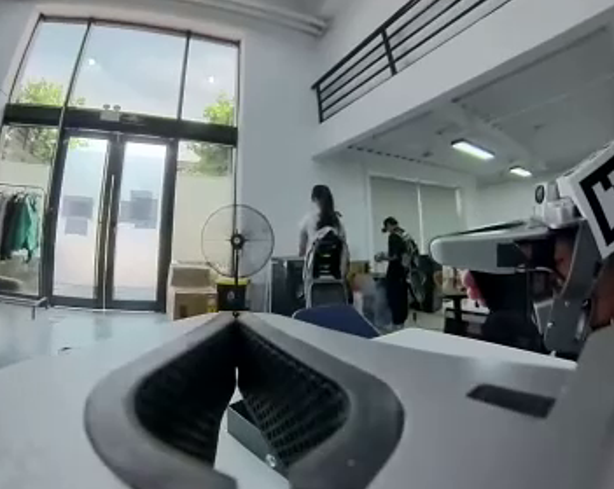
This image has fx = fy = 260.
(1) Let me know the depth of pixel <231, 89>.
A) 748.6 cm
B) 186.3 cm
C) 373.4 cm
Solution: C
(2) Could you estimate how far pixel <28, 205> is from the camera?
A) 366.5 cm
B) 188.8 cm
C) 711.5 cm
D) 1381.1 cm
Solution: B
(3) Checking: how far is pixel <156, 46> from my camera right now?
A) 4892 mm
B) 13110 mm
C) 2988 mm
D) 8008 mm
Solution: C
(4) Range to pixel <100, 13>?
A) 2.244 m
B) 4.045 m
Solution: A
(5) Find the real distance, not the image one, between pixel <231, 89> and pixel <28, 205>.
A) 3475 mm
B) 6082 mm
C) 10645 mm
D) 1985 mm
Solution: A
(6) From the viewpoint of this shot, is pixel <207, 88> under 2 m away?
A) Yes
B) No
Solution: B
